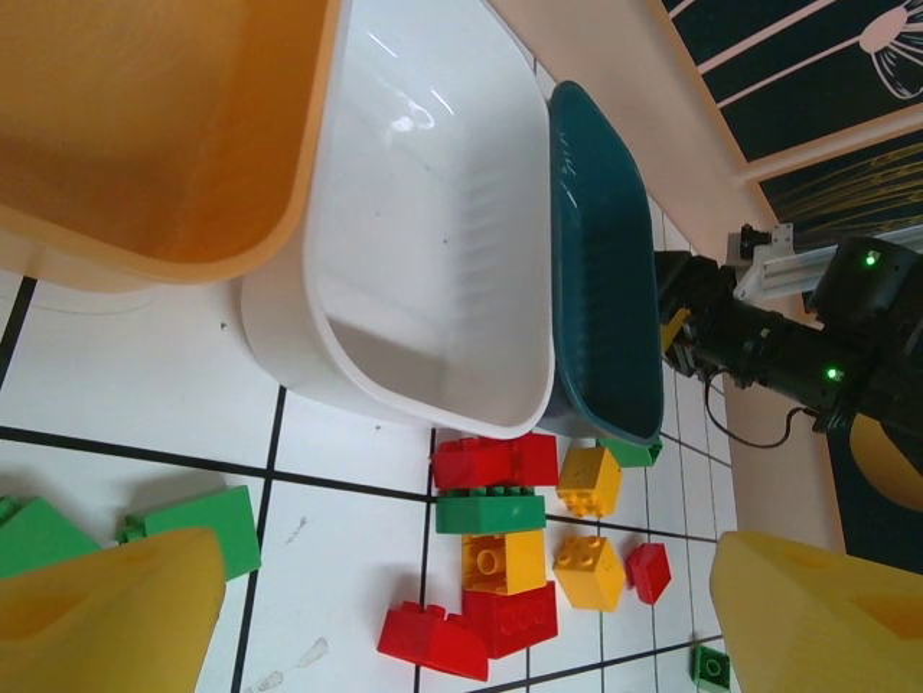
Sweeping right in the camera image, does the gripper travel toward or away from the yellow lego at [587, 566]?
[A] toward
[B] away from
A
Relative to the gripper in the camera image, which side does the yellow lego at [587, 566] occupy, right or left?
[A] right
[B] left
A
